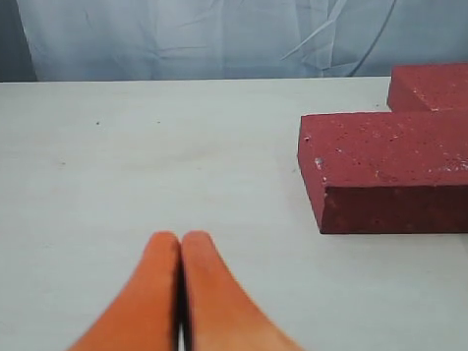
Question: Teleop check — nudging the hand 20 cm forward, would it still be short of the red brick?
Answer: Yes

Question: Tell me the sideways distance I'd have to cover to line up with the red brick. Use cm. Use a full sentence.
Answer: I need to move sideways to line up with the red brick, and the move is 17.7 cm right.

